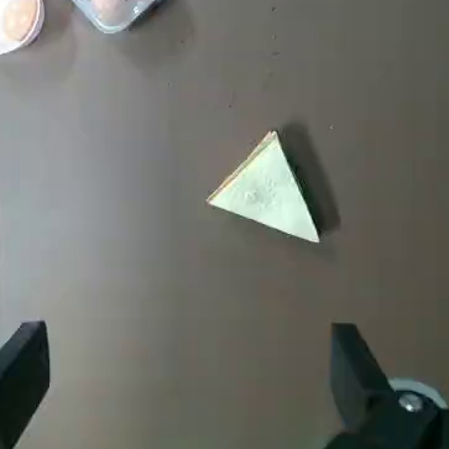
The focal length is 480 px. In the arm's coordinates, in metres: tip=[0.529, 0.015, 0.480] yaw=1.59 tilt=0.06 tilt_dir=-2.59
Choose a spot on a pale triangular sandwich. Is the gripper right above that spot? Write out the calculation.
Pale triangular sandwich: pixel (262, 193)
Going straight down, the gripper lands at: (224, 182)
Error right in the picture ≈ 0.047 m
Error up in the picture ≈ -0.012 m
Picture right, in the arm's axes = (cos(yaw), sin(yaw)) = (cos(1.59), sin(1.59)) = (-0.019, 1.000)
Picture up, in the arm's axes = (-sin(yaw), cos(yaw)) = (-1.000, -0.019)
Move = error right × picture right + error up × picture up = 0.047 × (-0.019, 1.000) + (-0.012) × (-1.000, -0.019) = (0.011, 0.047) m
Goal = tip + move = (0.529, 0.015) + (0.011, 0.047) = (0.540, 0.062) m
Length of the move = √(0.011² + 0.047²) = 0.048 m
Lined up (within 0.02 m)? 0.048 ≥ 0.02, so no
